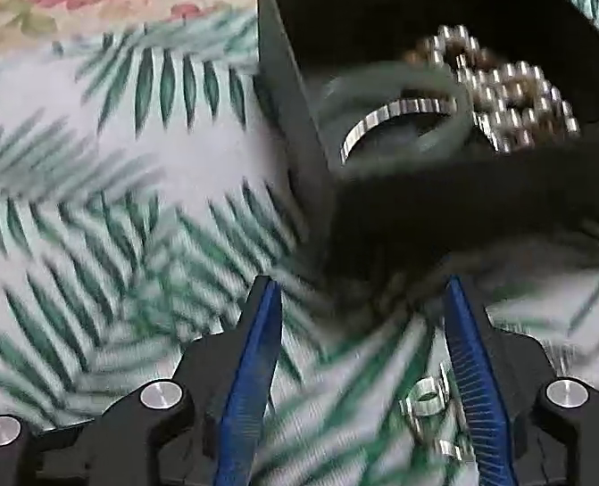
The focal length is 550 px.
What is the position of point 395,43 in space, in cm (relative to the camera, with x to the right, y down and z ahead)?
(4.5, -9.5, 24.7)

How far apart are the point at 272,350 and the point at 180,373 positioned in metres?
0.024

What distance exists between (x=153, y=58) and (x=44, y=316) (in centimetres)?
14.3

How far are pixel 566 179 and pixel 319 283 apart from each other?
9.2cm

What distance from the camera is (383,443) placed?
0.156m

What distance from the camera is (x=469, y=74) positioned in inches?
9.14

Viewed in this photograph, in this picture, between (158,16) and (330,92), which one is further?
(158,16)

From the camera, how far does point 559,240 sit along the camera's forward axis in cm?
19.6

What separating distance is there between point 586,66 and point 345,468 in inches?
7.10

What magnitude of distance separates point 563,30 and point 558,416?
0.192 metres

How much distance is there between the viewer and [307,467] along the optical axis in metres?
0.152

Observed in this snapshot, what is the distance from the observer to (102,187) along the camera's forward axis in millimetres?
210

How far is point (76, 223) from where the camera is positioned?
0.200 metres

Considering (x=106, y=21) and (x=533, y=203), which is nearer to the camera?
(x=533, y=203)

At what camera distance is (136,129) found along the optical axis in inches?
8.98

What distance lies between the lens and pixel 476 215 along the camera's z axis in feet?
0.566

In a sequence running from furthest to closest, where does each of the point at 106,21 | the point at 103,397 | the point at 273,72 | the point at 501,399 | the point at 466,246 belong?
1. the point at 106,21
2. the point at 273,72
3. the point at 466,246
4. the point at 103,397
5. the point at 501,399

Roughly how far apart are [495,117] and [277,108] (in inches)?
3.60

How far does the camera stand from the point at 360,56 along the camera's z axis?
24.9 cm

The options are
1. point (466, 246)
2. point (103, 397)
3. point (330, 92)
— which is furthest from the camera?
point (330, 92)

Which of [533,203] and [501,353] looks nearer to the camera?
[501,353]

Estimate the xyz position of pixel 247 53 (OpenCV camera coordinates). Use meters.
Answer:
(-0.027, -0.092, 0.258)

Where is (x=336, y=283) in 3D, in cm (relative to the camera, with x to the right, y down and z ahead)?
(1.3, 1.4, 18.8)
